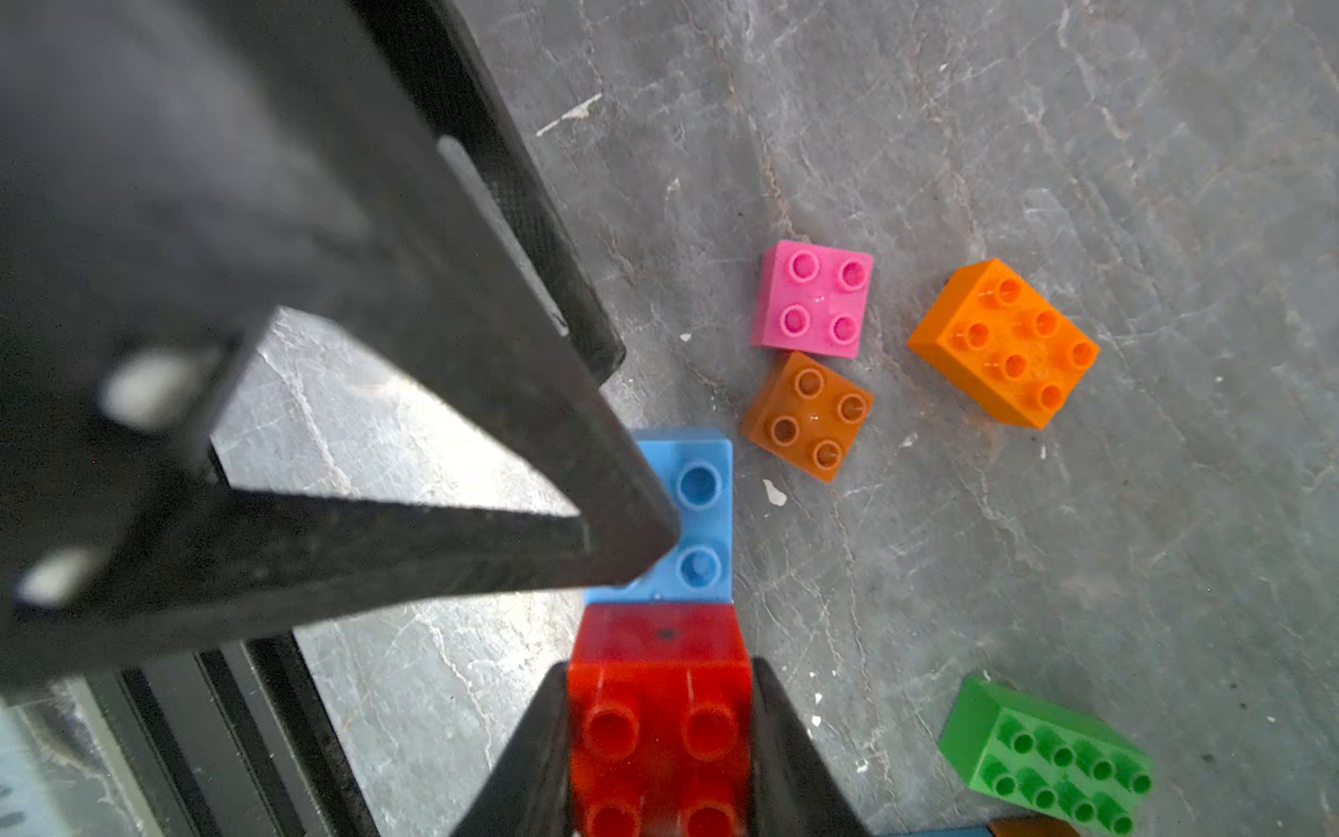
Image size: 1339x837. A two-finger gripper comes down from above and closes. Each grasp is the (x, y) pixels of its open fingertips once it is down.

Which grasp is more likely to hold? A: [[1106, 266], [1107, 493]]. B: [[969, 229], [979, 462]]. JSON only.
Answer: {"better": "B", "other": "misses"}

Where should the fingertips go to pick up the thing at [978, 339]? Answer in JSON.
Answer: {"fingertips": [[941, 413], [1036, 280]]}

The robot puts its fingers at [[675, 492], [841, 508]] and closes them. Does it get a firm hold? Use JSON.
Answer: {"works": false, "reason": "slips"}

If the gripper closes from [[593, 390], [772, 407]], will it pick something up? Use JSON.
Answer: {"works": false, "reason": "finger_hits_object"}

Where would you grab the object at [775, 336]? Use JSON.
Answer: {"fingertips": [[719, 356], [888, 377]]}

